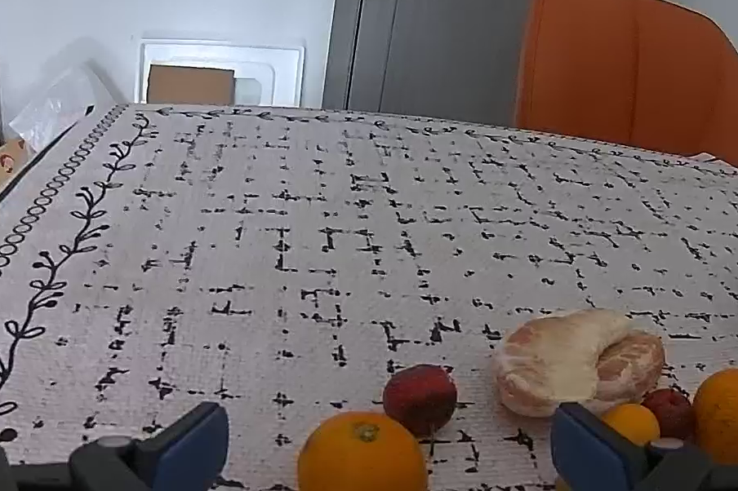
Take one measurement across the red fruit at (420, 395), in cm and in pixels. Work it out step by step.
True size ≈ 2.5 cm
Endpoints: (394, 375), (449, 417)
Apparent size = √((449 − 394)² + (417 − 375)²) = 69 px
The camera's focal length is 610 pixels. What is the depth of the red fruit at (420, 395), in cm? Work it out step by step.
Distance = focal length × true size ÷ apparent size = 610 × 2.5 ÷ 69 = 22.1 cm
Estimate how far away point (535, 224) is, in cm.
36.3
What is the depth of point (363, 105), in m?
1.720
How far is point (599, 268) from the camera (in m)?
0.330
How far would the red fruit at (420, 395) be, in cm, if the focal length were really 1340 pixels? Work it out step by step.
Distance = focal length × true size ÷ apparent size = 1340 × 2.5 ÷ 69 = 48.6 cm
